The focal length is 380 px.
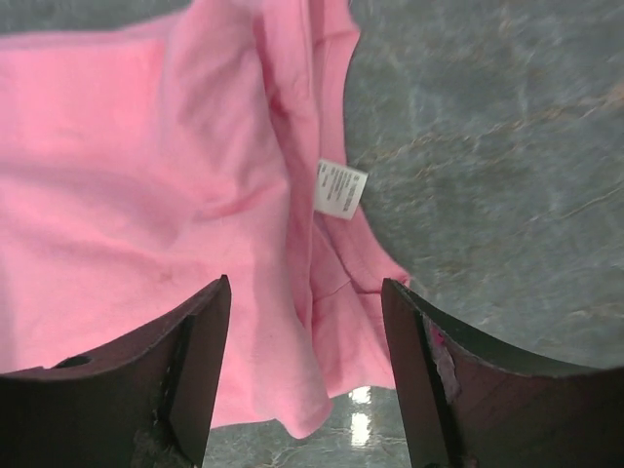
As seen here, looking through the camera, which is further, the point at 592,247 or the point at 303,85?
the point at 592,247

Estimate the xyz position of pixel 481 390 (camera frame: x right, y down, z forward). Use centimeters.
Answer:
(2.9, 2.7, 6.4)

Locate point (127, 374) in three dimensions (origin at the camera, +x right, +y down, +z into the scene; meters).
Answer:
(-0.032, 0.024, 0.066)

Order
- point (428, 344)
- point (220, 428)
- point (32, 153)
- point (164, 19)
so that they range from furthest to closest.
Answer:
1. point (220, 428)
2. point (164, 19)
3. point (32, 153)
4. point (428, 344)

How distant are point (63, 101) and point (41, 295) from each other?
0.106 m

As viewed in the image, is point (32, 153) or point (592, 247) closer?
point (32, 153)

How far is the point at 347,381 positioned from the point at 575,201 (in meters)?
0.183

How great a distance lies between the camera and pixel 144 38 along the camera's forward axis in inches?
8.05

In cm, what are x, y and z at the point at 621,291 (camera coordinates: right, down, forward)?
(20.0, 3.6, 24.2)

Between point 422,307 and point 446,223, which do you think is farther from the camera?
point 446,223

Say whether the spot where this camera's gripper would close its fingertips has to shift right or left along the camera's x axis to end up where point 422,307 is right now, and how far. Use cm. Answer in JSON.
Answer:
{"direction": "right", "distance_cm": 3.4}

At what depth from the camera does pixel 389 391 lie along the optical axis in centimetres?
24.7

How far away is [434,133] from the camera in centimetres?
23.7

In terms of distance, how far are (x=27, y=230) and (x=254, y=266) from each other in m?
0.124

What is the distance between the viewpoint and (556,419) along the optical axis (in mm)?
50

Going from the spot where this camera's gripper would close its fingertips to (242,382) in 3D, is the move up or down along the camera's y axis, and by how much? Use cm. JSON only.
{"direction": "down", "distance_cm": 5.9}

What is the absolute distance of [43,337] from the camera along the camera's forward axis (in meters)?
0.208

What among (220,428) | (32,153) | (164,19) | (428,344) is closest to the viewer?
(428,344)

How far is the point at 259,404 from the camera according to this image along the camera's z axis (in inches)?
8.06

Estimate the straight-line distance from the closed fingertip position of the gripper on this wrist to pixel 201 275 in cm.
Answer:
7.3

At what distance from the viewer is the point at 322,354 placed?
0.226 metres

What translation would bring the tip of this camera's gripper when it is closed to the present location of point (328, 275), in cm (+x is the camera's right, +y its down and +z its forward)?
(1.3, 0.4, 8.1)

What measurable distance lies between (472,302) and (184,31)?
227mm

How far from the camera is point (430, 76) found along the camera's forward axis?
0.235 meters

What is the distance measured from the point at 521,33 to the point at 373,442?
27.6 centimetres

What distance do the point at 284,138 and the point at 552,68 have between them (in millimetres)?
173

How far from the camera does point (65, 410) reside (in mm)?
50
